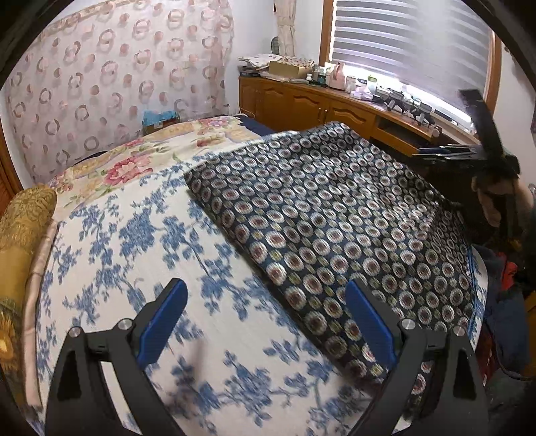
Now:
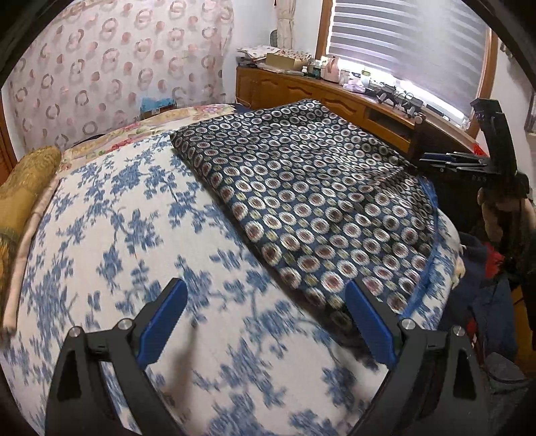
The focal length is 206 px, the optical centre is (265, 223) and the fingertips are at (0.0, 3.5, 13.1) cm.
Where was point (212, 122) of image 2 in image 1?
[233, 157]
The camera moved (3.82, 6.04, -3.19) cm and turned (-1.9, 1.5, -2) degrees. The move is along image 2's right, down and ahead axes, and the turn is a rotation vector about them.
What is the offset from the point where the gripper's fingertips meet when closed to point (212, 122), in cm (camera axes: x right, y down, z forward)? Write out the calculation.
In image 1: (233, 157)
Lens distortion: too large to triangulate
Depth ≈ 28.5 cm
Right of the camera ≈ -8.3 cm
Down from the camera ≈ -15.7 cm
Offset = (right, down, depth) - fingertips = (-8.3, -15.7, 28.5) - (0.0, 3.5, 13.1) = (-8.3, -19.2, 15.4) cm
If I closed now, would that point be between the fingertips? no
